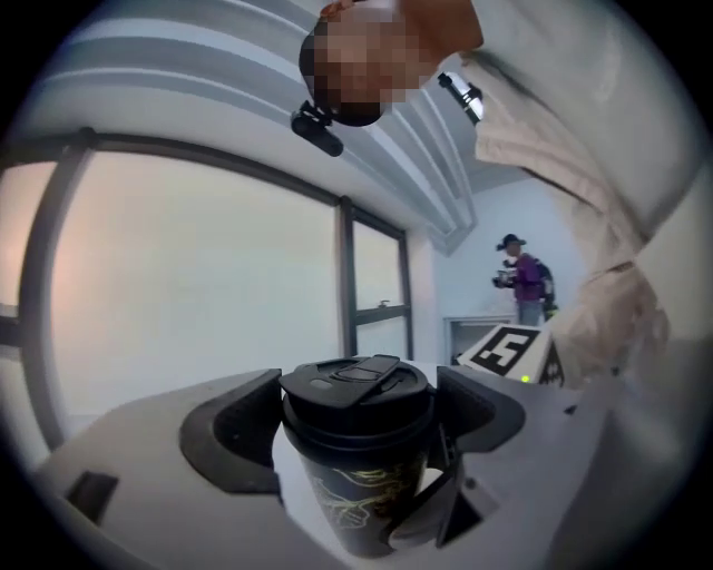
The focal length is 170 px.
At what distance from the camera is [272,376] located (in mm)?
84

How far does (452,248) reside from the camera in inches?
87.53

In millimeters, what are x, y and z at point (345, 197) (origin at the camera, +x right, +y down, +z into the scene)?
(-124, -729, 1248)

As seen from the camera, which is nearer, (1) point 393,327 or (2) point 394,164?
(2) point 394,164

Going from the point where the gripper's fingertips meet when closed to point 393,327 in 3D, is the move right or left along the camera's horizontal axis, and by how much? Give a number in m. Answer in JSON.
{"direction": "right", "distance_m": 0.332}

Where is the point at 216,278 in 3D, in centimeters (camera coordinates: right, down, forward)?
(-68.3, -4.5, 65.2)

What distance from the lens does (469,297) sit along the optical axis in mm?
2104

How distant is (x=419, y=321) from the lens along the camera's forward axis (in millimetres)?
1974

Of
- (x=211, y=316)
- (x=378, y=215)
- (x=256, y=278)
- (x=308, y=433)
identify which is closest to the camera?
(x=308, y=433)

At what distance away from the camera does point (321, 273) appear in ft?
3.672

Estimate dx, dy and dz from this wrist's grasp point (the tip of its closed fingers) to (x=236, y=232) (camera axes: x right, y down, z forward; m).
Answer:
(-0.653, -0.346, 0.623)

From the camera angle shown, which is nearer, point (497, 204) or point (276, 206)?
point (276, 206)

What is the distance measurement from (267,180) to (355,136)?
0.638 m

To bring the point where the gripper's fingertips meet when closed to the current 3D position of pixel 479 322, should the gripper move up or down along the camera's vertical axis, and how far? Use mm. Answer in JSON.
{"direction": "down", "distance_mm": 400}

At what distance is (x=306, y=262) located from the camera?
40.98 inches

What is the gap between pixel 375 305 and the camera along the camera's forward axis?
1.516 m

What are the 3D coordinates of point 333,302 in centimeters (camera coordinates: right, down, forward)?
(-19.5, 9.8, 117.2)

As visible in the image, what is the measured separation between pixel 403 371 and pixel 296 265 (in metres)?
1.000

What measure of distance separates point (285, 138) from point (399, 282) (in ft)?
5.423

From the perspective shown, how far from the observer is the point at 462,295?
215.8 centimetres

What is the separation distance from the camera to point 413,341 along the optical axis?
200.0 cm

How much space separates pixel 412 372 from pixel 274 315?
91.3 cm

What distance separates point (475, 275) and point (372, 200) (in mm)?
1707

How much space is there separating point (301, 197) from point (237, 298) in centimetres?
76.9

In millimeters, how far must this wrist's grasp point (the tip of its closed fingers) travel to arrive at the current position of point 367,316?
1285

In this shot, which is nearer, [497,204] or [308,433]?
[308,433]

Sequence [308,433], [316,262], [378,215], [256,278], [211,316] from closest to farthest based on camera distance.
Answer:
1. [308,433]
2. [211,316]
3. [256,278]
4. [316,262]
5. [378,215]
